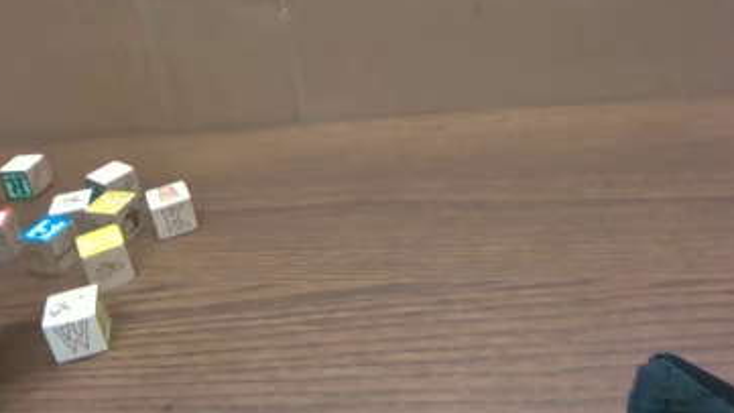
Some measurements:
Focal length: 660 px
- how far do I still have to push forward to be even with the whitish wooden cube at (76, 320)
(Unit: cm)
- Around 23.0 cm to go.
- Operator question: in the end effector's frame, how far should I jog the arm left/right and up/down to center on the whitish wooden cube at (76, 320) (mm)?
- Move the gripper 141 mm left and 179 mm down.
